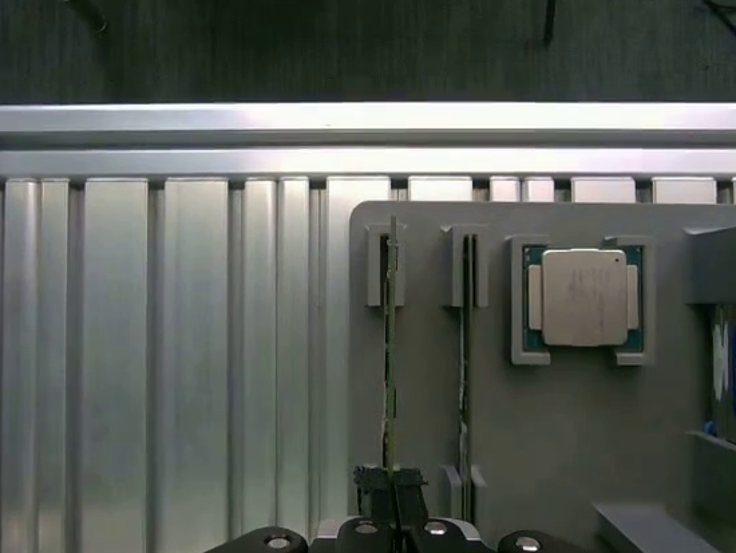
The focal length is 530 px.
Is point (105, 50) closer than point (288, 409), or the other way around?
point (288, 409)

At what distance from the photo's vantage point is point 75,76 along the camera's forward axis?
1114 millimetres

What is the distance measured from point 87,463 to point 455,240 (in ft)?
0.675

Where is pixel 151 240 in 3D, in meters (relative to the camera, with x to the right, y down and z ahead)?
(-0.107, -0.018, 0.258)

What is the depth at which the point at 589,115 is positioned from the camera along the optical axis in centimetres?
26.1

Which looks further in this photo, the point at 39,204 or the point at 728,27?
the point at 728,27

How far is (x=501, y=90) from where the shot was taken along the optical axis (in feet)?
3.674

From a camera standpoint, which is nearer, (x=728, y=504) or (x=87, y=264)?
(x=728, y=504)

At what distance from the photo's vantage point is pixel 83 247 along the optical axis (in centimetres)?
25.8

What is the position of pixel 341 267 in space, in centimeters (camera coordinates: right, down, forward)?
(-1.3, -0.4, 25.4)

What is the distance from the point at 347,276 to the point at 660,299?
149mm

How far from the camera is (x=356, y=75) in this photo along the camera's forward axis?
1.117m

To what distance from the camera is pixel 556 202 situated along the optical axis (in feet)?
0.828

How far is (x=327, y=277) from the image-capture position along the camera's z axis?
0.837 ft

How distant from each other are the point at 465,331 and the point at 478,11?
3.581 feet

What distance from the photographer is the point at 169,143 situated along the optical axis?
0.870 feet

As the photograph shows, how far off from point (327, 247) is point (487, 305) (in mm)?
81

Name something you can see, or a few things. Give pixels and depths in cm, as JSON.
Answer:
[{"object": "grey tray", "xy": [566, 429], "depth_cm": 24.5}, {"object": "processor chip", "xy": [586, 296], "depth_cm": 23.4}, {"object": "bench", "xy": [137, 364], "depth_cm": 25.3}]
